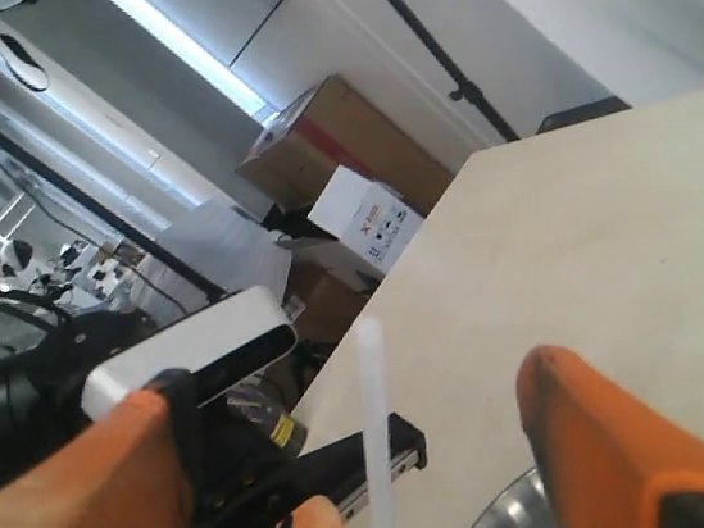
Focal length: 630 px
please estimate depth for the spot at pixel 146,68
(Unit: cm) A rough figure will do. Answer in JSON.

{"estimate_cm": 326}

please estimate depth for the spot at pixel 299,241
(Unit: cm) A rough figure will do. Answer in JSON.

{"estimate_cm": 216}

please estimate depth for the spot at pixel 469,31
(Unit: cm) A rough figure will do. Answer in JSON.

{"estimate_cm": 161}

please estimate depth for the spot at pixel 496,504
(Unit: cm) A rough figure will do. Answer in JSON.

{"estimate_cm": 49}

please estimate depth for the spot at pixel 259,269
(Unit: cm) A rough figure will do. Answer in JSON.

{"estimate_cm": 214}

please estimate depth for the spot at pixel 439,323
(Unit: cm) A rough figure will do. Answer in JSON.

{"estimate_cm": 81}

